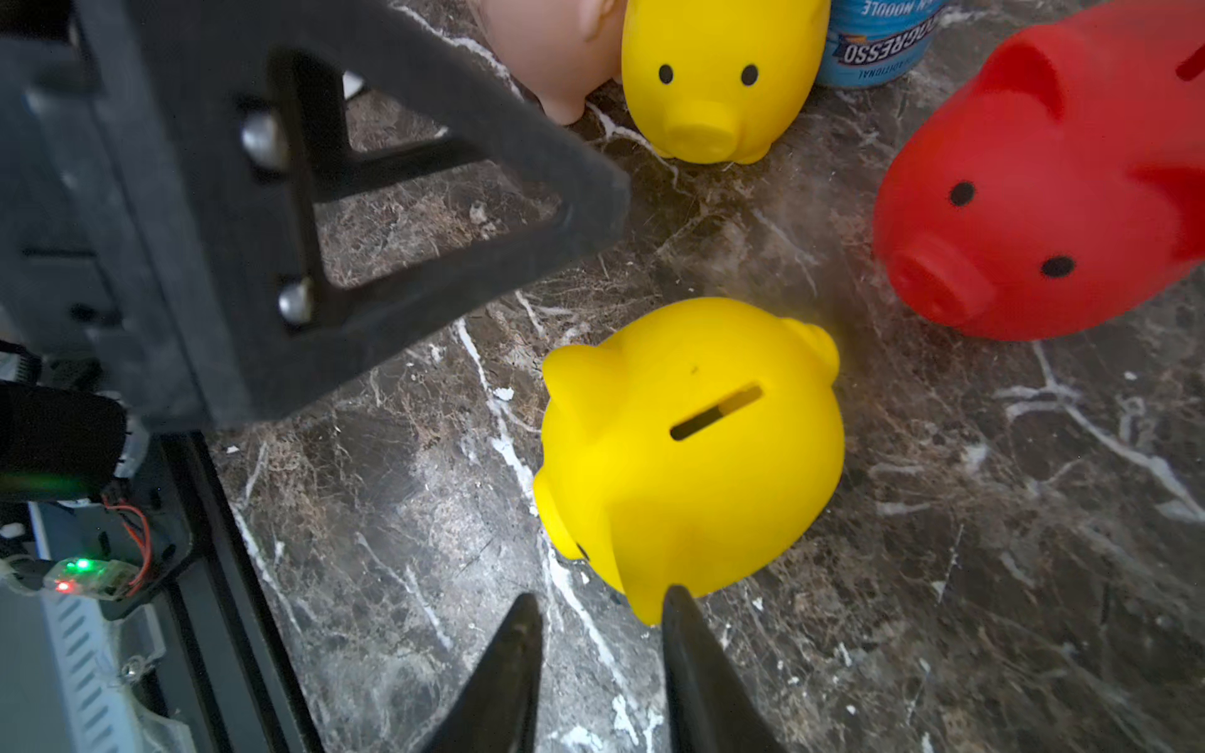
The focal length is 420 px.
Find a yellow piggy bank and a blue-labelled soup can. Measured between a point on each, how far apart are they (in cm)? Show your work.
Yellow piggy bank: at (692, 437), depth ≈ 12.4 cm
Blue-labelled soup can: at (880, 35), depth ≈ 22.3 cm
Gap in the image plane ≈ 22.1 cm
Depth gap = 22.3 - 12.4 = 9.9 cm
Straight-line distance = √(gap in the image plane² + depth gap²) = √(22.1² + 9.9²) = 24.2 cm
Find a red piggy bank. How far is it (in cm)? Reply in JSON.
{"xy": [1039, 210], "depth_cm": 13.6}
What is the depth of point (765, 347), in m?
0.13
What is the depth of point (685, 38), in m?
0.18
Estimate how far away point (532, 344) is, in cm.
25.4
